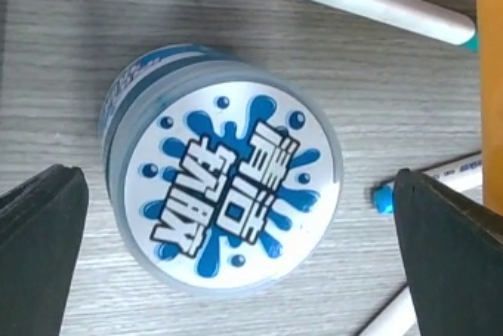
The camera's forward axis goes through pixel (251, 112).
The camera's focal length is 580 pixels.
Assuming camera axes x right, y down, z forward, what's the position vector of the blue splash label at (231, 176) with respect to the gripper fingertips, in meters?
[-0.002, -0.002, 0.001]

